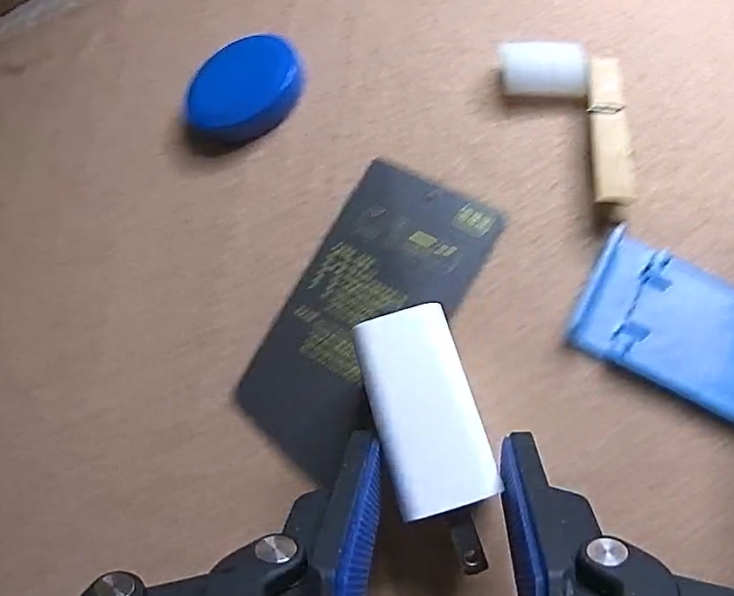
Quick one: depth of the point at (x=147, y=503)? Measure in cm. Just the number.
16.3

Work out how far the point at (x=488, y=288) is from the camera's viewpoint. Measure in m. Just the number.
0.155

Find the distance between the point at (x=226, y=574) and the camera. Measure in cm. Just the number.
7.2

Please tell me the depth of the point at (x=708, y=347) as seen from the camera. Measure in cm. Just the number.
12.8

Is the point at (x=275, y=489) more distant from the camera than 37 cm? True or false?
false

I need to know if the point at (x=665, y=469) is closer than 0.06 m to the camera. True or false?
false

